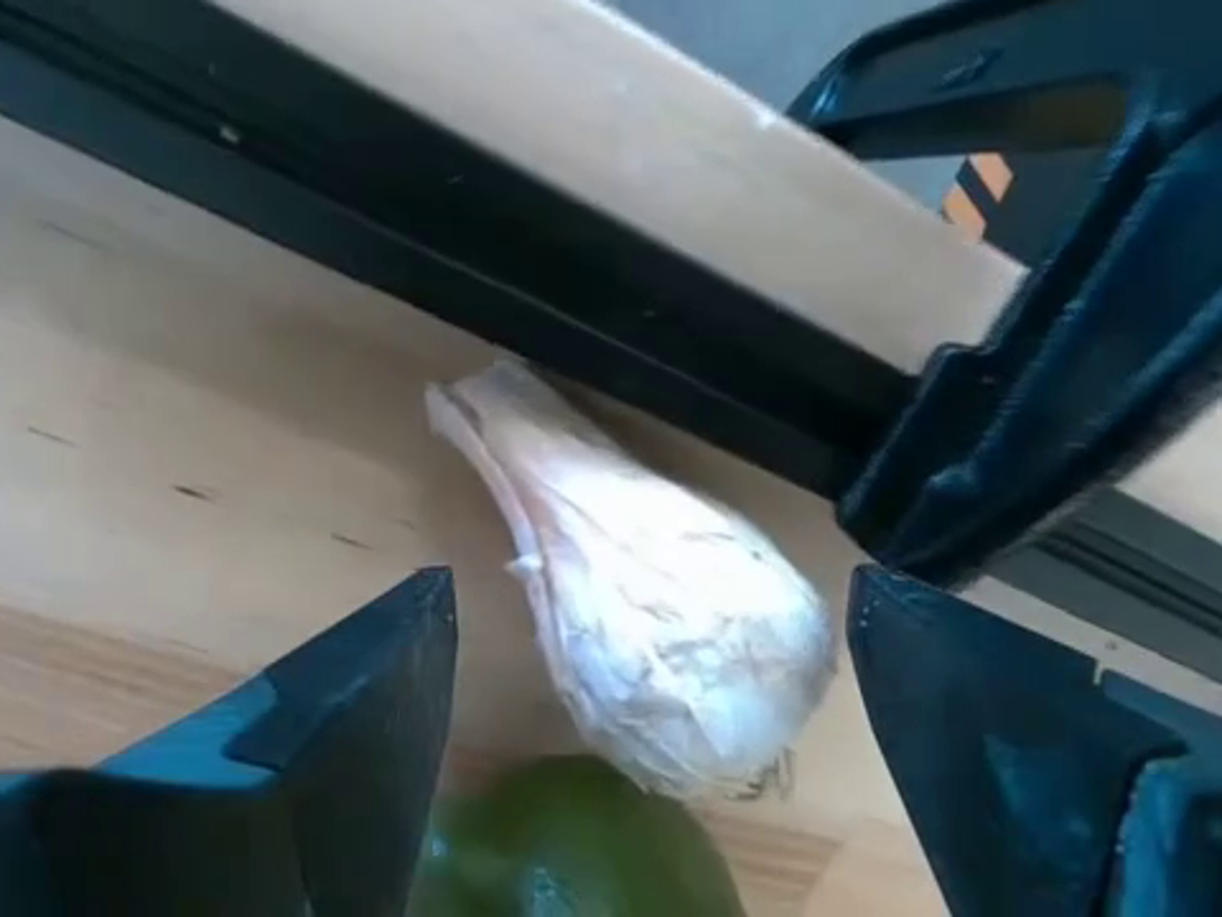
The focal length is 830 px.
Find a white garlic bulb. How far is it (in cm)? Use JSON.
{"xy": [650, 612], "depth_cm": 10.1}
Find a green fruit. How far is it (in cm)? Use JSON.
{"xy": [576, 836], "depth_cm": 12.2}
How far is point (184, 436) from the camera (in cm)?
11.5
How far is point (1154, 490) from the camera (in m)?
0.128
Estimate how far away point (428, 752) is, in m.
0.091
